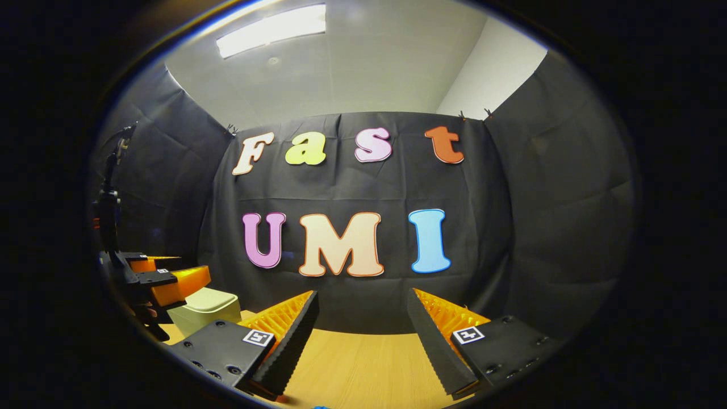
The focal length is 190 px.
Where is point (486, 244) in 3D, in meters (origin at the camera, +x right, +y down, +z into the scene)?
(0.533, 0.175, 0.653)

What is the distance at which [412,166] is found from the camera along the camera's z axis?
33.01 inches

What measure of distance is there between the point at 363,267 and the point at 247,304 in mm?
636

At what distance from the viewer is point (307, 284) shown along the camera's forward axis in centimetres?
67.7

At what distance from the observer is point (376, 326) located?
60.7 centimetres

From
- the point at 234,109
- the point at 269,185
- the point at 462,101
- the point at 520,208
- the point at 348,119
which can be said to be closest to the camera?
the point at 520,208

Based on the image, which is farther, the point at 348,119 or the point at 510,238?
the point at 348,119

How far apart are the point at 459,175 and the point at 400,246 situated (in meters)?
0.492

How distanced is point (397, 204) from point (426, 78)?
2.160 metres

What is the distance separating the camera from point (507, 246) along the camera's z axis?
63.9 cm

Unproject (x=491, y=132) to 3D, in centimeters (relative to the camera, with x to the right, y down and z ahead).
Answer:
(81.8, -56.5, 86.4)

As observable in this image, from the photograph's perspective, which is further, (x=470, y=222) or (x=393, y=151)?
(x=393, y=151)

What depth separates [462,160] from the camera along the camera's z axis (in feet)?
2.717

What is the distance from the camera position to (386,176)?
0.830 metres

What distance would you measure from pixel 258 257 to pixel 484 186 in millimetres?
1136

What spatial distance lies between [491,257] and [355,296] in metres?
0.613

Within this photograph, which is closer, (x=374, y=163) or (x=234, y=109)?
(x=374, y=163)

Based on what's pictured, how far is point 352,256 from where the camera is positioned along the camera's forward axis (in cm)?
70.4

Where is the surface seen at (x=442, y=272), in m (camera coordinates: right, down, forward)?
(0.311, 0.288, 0.637)

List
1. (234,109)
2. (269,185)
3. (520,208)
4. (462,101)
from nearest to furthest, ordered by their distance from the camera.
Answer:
(520,208)
(269,185)
(462,101)
(234,109)

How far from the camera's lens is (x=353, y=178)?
2.729ft

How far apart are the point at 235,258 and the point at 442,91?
2946 mm

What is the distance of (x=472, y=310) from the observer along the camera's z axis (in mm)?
583
